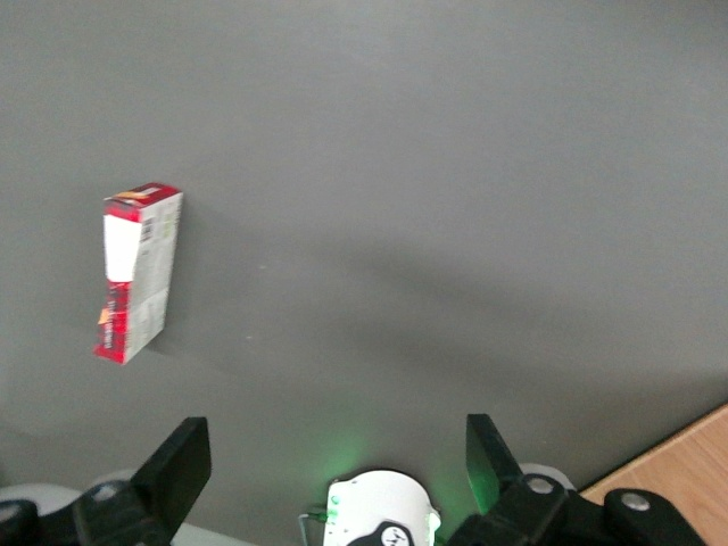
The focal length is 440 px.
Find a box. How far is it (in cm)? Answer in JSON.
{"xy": [142, 215], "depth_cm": 48.8}
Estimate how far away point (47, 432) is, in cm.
72.9
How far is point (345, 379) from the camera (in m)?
0.647
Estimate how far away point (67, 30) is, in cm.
50.8
